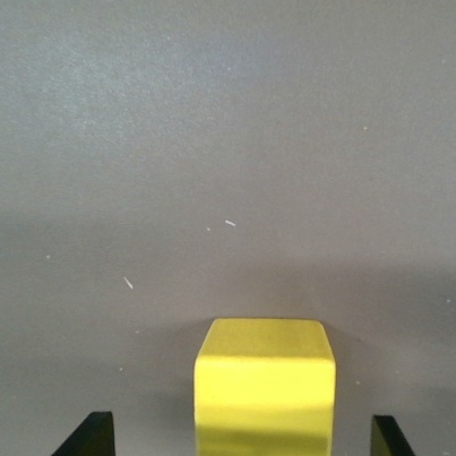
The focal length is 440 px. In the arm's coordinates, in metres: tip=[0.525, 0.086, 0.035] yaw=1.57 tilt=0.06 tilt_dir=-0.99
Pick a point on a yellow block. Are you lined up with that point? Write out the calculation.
Yellow block: at (264, 371)
Spot straight below the gripper: (246, 425)
Offset right in the picture ≈ 0.007 m
Offset up in the picture ≈ 0.023 m
Picture right, in the arm's axes = (cos(yaw), sin(yaw)) = (cos(1.57), sin(1.57)) = (0.001, 1.000)
Picture up, in the arm's axes = (-sin(yaw), cos(yaw)) = (-1.000, 0.001)
Move = offset right × picture right + offset up × picture up = 0.007 × (0.001, 1.000) + 0.023 × (-1.000, 0.001) = (-0.023, 0.007) m
Target = tip + move = (0.525, 0.086) + (-0.023, 0.007) = (0.502, 0.093) m
Length of the move = √((-0.023)² + 0.007²) = 0.024 m
Lined up (within 0.02 m)? 0.024 ≥ 0.02, so no
